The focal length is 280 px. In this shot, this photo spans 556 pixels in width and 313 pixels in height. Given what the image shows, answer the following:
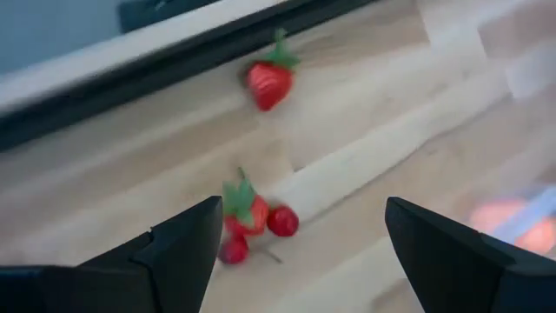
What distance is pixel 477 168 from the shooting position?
1.004 feet

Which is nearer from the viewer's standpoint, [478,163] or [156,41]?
[156,41]

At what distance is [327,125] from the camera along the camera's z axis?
0.865 feet

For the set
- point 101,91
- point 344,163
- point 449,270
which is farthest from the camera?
point 344,163

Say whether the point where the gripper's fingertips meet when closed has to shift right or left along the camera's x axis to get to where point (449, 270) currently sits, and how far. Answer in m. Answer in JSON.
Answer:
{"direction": "right", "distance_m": 0.034}

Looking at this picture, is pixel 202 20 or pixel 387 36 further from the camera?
pixel 387 36

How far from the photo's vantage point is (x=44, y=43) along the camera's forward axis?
0.213m

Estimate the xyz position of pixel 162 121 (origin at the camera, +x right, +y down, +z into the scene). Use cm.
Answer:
(-9.6, -3.1, 22.7)

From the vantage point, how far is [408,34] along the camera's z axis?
0.294m

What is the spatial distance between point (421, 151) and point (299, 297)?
188 mm

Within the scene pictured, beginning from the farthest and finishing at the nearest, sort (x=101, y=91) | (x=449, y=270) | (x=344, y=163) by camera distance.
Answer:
1. (x=344, y=163)
2. (x=101, y=91)
3. (x=449, y=270)

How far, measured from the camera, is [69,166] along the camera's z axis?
209 mm

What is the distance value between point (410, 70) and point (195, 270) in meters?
0.293

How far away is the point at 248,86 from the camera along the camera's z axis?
246 mm

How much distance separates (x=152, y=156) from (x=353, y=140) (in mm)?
178

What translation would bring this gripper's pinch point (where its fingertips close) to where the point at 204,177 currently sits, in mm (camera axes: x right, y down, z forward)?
(-73, -4, 123)

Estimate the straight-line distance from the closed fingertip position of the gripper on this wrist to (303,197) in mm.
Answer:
145

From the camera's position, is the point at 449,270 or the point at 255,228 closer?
the point at 449,270

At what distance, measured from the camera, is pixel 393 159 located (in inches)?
11.03

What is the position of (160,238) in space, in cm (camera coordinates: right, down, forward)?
(-3.0, 2.0, 6.9)

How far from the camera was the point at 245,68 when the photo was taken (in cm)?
24.6

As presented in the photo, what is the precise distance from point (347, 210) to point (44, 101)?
256 mm

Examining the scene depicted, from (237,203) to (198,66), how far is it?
115mm

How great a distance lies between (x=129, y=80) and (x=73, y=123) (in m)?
0.053

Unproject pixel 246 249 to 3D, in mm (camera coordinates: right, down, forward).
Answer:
(-27, 71, 221)

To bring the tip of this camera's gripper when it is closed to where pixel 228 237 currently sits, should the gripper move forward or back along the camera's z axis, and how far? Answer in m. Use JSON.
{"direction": "forward", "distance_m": 0.109}

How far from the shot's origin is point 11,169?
0.199 meters
